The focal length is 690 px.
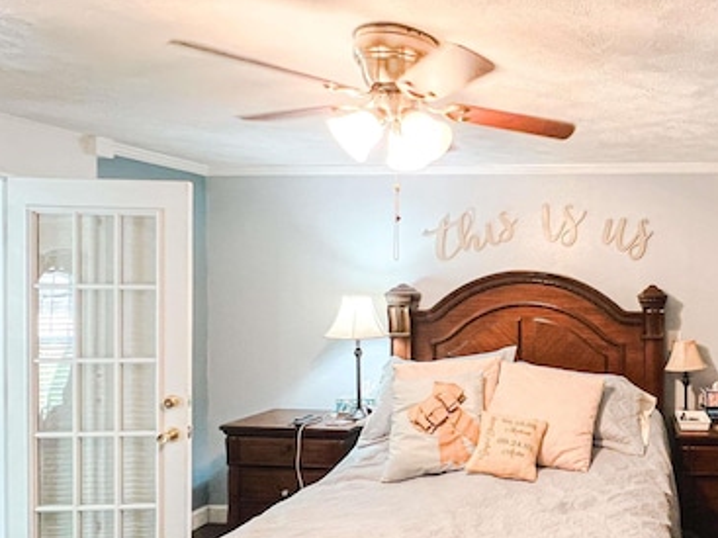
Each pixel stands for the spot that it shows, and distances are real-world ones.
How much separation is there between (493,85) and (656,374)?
6.69ft

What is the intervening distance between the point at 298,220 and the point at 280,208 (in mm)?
133

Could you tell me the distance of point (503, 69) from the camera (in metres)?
2.27

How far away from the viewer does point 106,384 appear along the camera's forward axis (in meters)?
3.29

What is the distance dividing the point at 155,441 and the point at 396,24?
7.09ft

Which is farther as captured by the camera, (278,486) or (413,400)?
(278,486)

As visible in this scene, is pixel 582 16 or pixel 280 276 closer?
pixel 582 16

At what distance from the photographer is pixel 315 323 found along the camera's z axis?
14.1ft

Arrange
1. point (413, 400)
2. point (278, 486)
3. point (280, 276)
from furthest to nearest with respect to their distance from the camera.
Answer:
point (280, 276) → point (278, 486) → point (413, 400)

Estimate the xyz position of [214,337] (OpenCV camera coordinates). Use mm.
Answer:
(-891, 445, 4515)

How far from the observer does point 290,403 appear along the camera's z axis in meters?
4.33

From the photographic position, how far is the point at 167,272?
3219 mm

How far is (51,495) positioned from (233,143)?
6.17ft

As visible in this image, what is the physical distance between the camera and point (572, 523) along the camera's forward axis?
6.93 ft

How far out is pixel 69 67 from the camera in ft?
8.40

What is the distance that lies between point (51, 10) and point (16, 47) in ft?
1.37

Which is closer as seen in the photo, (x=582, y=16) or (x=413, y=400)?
(x=582, y=16)

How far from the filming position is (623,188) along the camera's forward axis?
152 inches

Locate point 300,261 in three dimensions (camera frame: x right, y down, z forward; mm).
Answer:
(-342, -37, 4367)

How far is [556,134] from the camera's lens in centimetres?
203

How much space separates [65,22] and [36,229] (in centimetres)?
140

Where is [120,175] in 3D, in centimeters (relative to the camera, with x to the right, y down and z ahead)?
(-124, -48, 396)

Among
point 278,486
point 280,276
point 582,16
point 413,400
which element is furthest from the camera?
point 280,276
